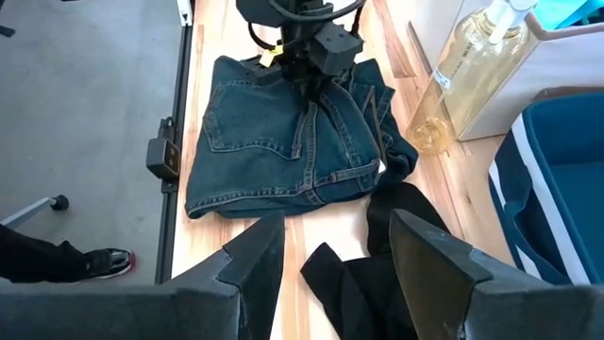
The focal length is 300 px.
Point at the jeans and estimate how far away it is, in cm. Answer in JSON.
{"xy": [296, 154], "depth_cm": 42.3}
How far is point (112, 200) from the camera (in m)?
1.39
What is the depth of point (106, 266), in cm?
118.0
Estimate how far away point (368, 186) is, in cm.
39.2
